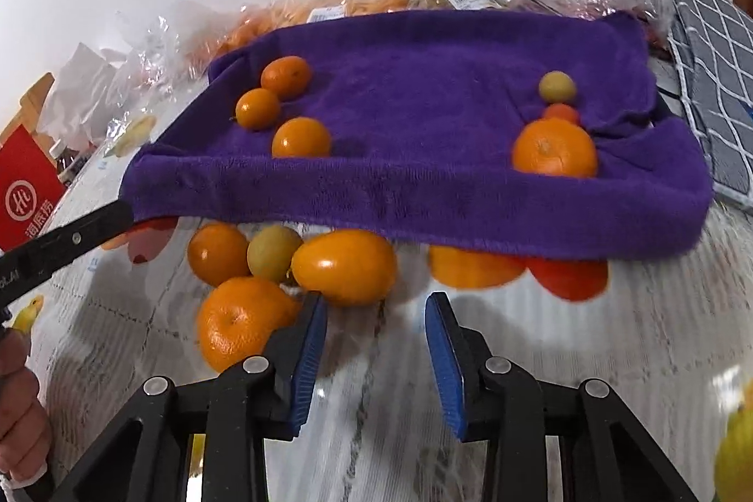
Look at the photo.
Question: How far from the camera would you say the oval orange fruit at pixel x=346, y=263 is in mm? Leave out the unit.
Answer: 117

Question: How far from the camera would you say the mandarin is in mm? Leave out the unit.
Answer: 104

Question: How far from the camera would you say the yellowish fruit at pixel x=271, y=250 is in mm? Leave out the unit.
Answer: 137

Question: Would you mind estimating how wide the oval orange fruit at pixel x=346, y=263 is in mm? Leave out the unit.
Answer: 28

